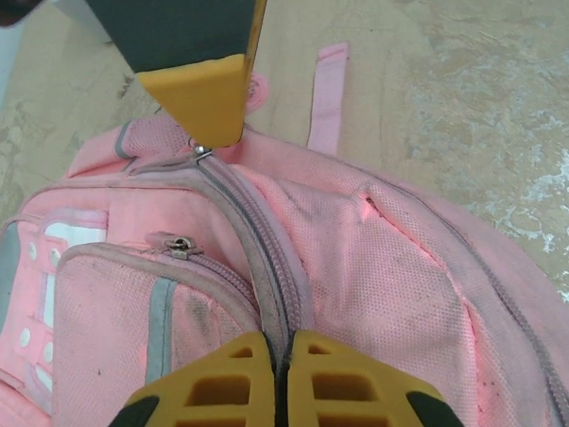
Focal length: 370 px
In this image, the depth of the point at (28, 21) is roughly 599 millimetres.
Comparing the point at (155, 384) and the point at (313, 106), the more distant object is the point at (313, 106).
Of the point at (25, 68) and the point at (57, 162), the shallower in depth is the point at (57, 162).
The actual distance between the point at (28, 21) and the point at (57, 162) is close to 332 millimetres.
Of the point at (26, 135) and the point at (518, 231), the one farther from the camera is the point at (26, 135).
In the real scene, the point at (25, 68) and the point at (26, 135) are separated by 137 millimetres, point to point.
